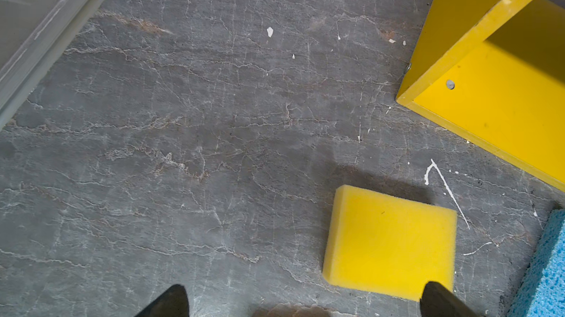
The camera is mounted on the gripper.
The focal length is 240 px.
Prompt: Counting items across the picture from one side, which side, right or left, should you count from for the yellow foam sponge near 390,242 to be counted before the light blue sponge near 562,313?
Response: Left

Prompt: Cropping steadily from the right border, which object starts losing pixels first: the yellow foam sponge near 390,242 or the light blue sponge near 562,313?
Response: The light blue sponge

